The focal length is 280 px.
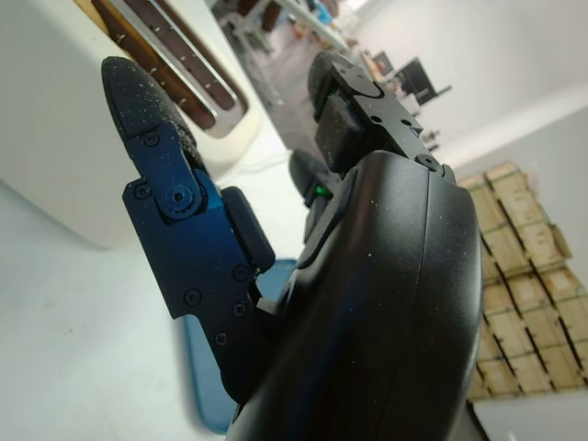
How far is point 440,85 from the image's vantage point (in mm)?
2901

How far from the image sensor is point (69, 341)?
0.198m

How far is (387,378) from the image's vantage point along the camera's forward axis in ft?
0.165

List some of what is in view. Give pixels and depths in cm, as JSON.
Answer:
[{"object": "blue tray", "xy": [207, 387], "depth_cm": 26.1}]

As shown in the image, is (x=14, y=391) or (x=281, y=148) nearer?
(x=14, y=391)

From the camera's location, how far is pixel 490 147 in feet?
8.011

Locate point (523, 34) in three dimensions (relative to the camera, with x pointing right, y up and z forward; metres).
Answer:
(2.159, 1.664, 2.444)

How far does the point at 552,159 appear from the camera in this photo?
2.176 m

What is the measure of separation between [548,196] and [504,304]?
1.016m

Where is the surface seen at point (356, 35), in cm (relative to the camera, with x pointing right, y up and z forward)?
(81.3, 209.4, 318.1)

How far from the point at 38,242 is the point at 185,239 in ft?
0.712

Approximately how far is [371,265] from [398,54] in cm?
368.2

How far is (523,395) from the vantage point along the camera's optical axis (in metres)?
2.567

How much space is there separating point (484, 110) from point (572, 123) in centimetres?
78.1

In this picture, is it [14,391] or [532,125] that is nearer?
[14,391]

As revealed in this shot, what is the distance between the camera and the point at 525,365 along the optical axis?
2.497 m

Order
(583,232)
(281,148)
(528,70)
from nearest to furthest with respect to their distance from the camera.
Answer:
1. (281,148)
2. (583,232)
3. (528,70)

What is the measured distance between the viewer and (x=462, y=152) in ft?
8.893
